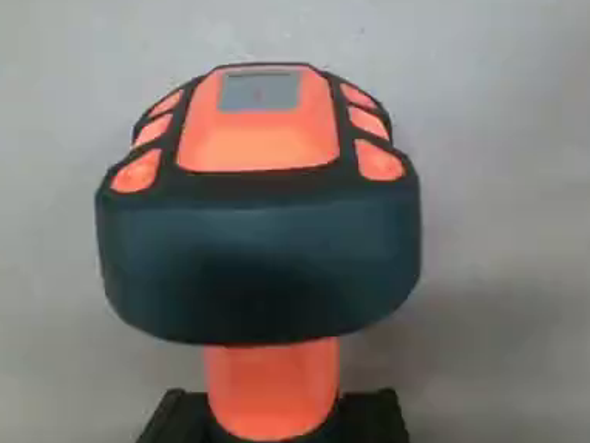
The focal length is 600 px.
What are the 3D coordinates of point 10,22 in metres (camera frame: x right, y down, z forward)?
(-0.094, -0.066, 0.202)

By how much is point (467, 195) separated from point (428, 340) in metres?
0.05

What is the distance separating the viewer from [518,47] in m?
0.19

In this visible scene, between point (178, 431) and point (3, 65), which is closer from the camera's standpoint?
point (178, 431)

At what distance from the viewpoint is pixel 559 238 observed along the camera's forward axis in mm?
196

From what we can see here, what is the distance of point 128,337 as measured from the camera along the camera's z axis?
0.20 m

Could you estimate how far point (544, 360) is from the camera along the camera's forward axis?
7.79 inches

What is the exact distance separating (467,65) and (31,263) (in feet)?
0.53

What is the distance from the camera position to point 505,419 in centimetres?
20.0

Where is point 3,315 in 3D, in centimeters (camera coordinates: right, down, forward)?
(-9.9, 3.2, 20.7)

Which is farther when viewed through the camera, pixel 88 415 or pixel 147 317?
pixel 88 415

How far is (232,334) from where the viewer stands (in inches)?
3.51

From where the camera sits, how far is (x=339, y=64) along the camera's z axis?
197 mm

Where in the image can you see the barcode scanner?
(261,210)

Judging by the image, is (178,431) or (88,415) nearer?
(178,431)

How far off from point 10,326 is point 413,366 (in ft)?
0.45

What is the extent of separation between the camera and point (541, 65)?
19.3 cm

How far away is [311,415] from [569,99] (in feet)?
0.46
